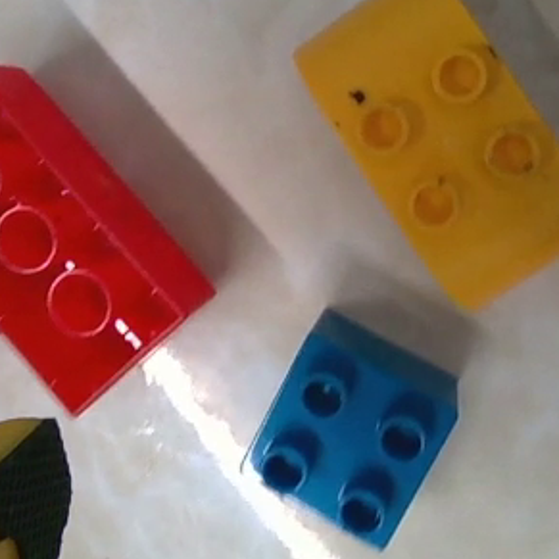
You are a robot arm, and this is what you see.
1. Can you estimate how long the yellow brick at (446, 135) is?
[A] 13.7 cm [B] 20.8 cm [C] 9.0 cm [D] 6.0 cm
[D] 6.0 cm
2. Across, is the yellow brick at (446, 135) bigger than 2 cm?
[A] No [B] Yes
[B] Yes
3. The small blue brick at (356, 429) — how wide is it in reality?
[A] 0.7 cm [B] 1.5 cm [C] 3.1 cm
[C] 3.1 cm
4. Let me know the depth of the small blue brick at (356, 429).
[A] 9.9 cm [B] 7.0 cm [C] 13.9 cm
[C] 13.9 cm
